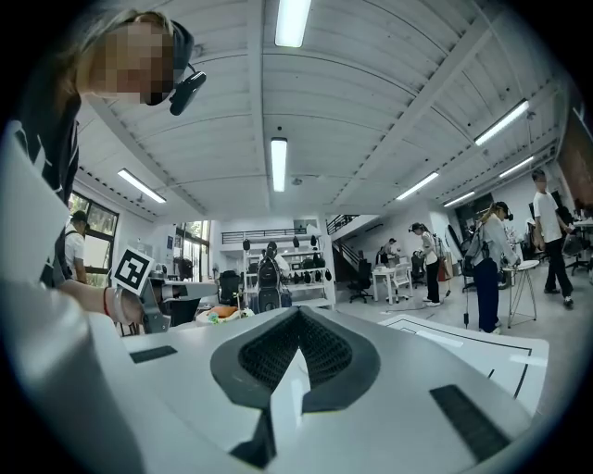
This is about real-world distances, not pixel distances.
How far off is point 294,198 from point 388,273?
3.01 m

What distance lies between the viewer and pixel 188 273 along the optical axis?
4.62 meters

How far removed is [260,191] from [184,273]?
4.45 meters

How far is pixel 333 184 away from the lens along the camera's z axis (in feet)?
10.36

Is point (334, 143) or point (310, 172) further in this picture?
point (310, 172)

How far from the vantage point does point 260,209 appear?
3.96m

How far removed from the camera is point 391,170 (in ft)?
8.49

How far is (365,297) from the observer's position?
3610 millimetres

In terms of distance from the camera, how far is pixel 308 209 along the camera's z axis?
13.496 ft

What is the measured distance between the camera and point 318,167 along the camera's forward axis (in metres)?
2.52

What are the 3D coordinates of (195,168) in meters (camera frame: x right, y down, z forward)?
(-1.902, -1.287, 2.063)

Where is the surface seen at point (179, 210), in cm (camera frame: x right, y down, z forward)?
(-357.3, -83.9, 335.6)

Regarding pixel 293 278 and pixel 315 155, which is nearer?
pixel 315 155

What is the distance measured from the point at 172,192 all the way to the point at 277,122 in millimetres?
2556

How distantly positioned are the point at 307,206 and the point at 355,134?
8.266 ft

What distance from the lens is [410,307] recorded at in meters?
2.15

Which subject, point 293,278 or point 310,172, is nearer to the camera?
point 310,172

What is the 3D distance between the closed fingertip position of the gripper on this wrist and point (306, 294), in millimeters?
4207

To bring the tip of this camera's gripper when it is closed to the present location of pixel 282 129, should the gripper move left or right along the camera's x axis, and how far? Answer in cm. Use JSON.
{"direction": "left", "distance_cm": 23.5}

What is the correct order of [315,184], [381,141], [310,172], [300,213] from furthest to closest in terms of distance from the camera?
1. [300,213]
2. [315,184]
3. [310,172]
4. [381,141]

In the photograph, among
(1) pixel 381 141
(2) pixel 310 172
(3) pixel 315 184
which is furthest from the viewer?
(3) pixel 315 184

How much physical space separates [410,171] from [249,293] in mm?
4572

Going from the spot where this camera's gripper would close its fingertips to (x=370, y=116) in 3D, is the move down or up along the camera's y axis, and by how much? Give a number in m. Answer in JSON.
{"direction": "up", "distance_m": 1.744}

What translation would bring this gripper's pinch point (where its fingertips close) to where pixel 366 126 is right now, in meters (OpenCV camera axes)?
(0.991, -1.706, 1.495)

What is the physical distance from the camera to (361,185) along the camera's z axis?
3.21 m

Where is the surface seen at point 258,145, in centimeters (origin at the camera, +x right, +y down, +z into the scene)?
(-55.7, -128.4, 167.6)

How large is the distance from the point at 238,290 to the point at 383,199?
494.0cm
